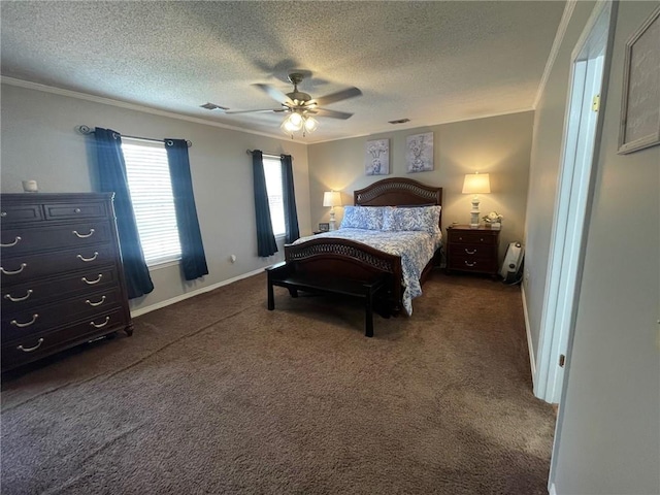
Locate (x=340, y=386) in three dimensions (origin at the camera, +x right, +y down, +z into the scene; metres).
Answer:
(0.08, 0.99, 2.06)

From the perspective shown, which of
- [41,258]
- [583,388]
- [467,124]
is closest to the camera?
[583,388]

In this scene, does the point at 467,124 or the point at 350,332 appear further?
the point at 467,124

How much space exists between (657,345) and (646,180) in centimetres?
40

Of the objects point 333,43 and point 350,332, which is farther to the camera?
point 350,332

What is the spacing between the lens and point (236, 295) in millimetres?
3943

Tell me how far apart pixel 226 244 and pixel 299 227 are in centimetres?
174

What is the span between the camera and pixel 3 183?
246cm

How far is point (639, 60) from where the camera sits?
0.76 m

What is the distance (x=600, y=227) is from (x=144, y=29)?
102 inches

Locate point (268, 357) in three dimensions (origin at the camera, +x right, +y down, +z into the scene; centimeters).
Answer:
(-52, 94, 246)

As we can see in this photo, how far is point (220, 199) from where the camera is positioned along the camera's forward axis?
14.0 ft

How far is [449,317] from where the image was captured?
3049 mm

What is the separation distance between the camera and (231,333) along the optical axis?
2.88m

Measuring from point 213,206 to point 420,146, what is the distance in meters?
3.35

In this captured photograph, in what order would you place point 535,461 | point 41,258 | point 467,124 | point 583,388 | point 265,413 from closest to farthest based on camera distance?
point 583,388
point 535,461
point 265,413
point 41,258
point 467,124

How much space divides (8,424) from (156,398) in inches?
32.9

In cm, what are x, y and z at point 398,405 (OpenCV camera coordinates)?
(44, 102, 186)

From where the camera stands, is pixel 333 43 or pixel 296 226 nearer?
pixel 333 43

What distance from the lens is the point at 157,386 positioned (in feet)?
7.00

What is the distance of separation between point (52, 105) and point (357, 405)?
372cm

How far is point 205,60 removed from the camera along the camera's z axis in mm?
2213

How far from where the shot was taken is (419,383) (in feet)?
6.77
